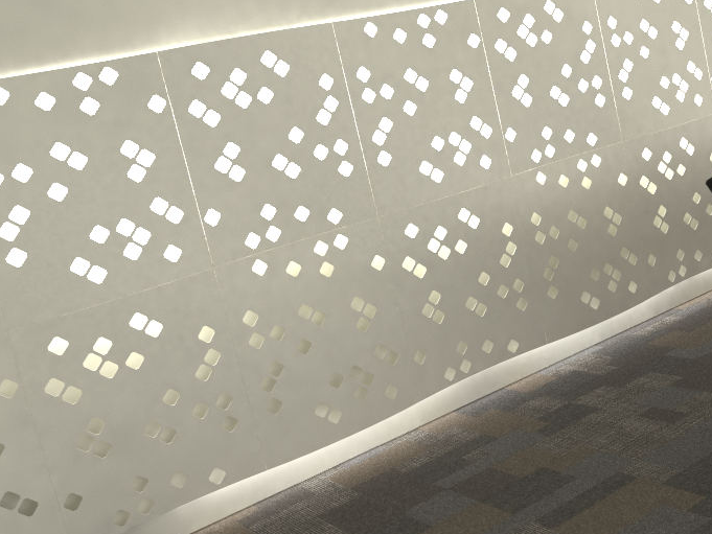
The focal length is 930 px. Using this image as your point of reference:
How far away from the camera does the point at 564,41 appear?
347cm

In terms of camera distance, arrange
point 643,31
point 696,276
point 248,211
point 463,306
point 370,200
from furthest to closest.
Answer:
1. point 696,276
2. point 643,31
3. point 463,306
4. point 370,200
5. point 248,211

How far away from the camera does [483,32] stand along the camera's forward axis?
129 inches

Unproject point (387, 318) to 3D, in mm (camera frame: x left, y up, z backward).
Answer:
(-106, -171, -3109)

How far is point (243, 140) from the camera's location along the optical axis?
283 cm

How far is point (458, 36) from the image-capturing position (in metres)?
3.24

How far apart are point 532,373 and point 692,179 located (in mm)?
1137

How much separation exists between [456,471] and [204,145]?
4.04ft

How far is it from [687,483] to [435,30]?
5.62ft

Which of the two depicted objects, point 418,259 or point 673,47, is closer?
point 418,259

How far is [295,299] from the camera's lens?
9.68ft

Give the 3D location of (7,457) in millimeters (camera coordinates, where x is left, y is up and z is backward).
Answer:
(918, -501, -2528)

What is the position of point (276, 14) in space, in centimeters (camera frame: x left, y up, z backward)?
(25, 81, -294)

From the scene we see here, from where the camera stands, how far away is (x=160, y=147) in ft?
8.89

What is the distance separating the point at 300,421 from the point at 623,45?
78.0 inches

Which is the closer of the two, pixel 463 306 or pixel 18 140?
pixel 18 140

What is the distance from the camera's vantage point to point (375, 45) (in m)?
3.07

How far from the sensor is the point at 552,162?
3.49 m

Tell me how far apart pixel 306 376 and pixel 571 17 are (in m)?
1.71

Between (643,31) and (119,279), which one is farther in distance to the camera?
(643,31)

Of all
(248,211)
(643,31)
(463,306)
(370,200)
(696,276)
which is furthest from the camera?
(696,276)

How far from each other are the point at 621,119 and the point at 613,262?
1.89 ft

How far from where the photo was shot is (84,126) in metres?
2.61
